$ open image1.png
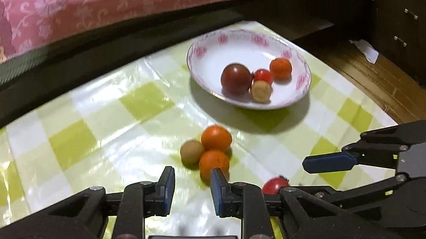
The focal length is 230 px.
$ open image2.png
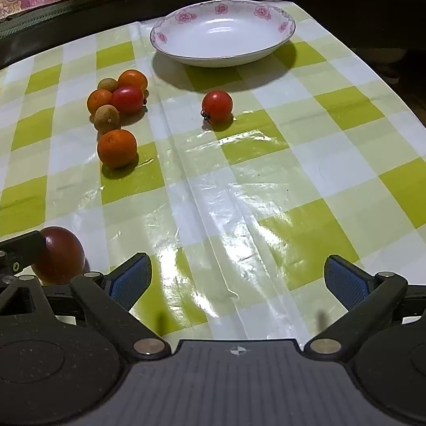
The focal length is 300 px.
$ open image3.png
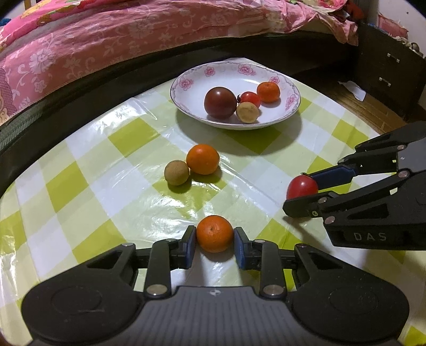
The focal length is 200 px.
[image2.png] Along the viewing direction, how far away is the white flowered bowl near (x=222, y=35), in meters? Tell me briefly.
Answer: It's 0.376 metres away.
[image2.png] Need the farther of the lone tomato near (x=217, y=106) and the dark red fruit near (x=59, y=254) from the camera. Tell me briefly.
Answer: Looks like the lone tomato.
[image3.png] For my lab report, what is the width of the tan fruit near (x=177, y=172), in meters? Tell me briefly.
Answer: I'd put it at 0.025 metres.
